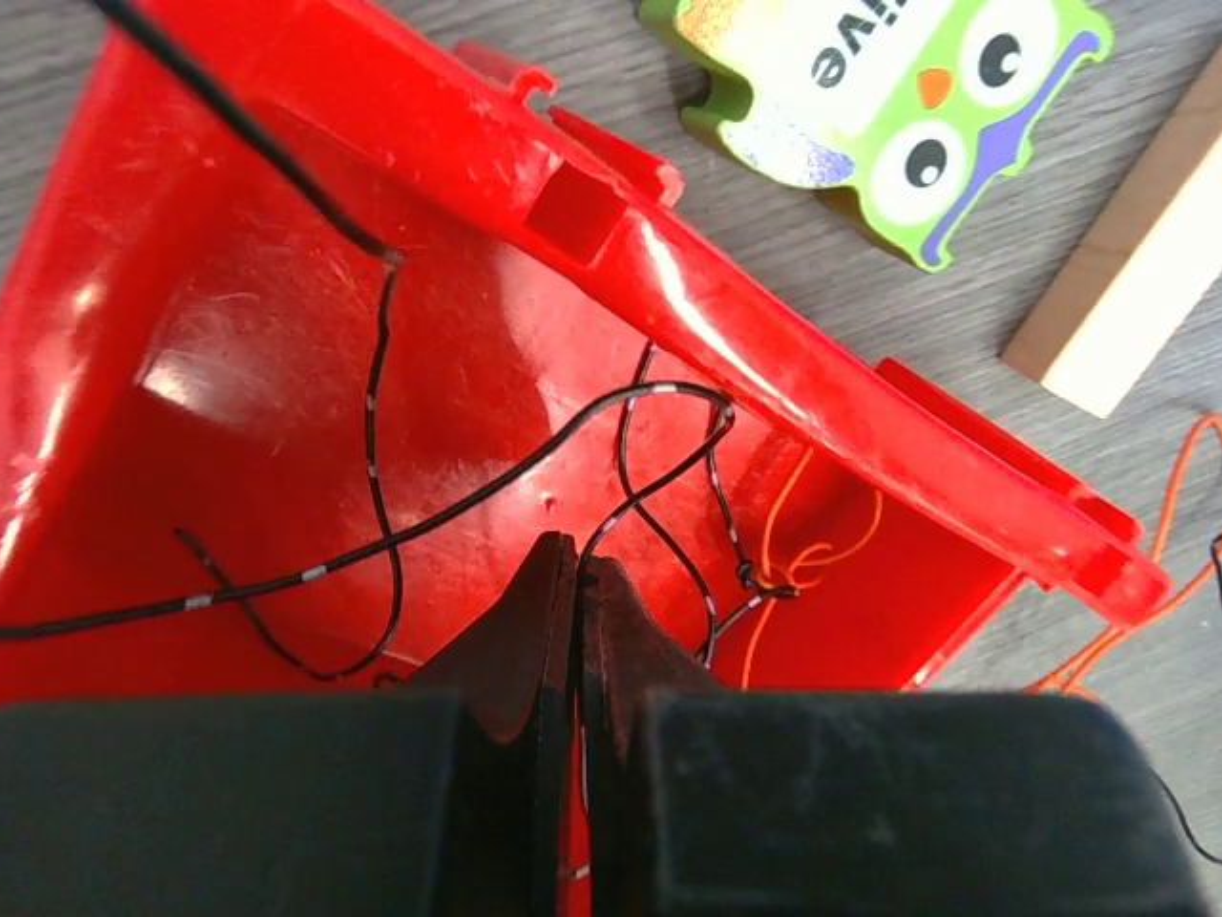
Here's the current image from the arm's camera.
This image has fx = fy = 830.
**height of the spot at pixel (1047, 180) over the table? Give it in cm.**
It's 0.0 cm up.

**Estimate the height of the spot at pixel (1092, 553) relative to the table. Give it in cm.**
It's 7.8 cm up.

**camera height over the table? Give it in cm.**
The camera is at 14.7 cm.

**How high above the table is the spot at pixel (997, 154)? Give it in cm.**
Its height is 1.8 cm.

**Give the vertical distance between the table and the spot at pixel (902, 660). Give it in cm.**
It's 4.1 cm up.

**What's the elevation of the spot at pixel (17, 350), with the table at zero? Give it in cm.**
Its height is 7.8 cm.

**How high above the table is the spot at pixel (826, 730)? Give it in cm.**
It's 12.5 cm up.

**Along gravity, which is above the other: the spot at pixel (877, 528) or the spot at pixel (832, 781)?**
It's the spot at pixel (832, 781).

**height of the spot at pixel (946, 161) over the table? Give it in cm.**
It's 1.9 cm up.

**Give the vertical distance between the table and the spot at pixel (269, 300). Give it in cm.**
It's 0.0 cm up.

